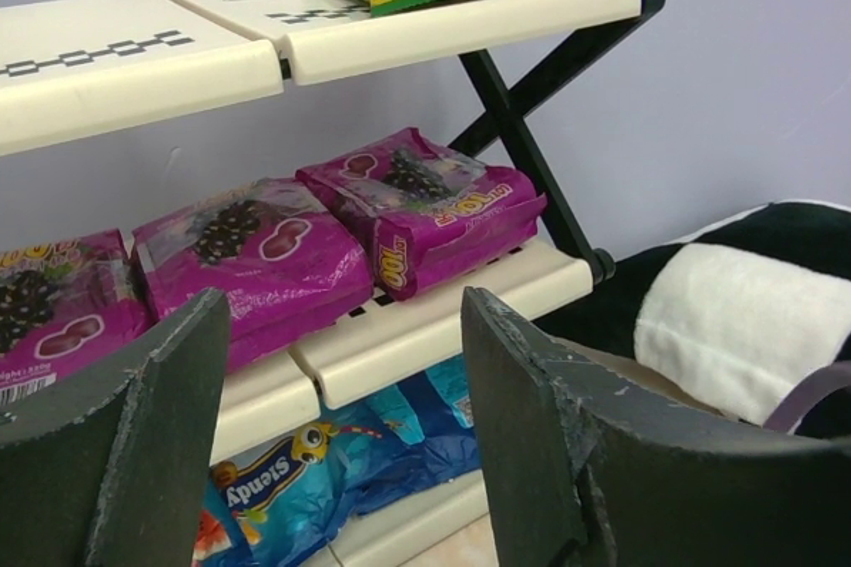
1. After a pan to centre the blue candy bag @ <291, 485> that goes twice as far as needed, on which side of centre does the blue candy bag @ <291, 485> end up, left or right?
Right
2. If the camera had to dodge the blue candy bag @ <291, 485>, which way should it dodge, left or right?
Right
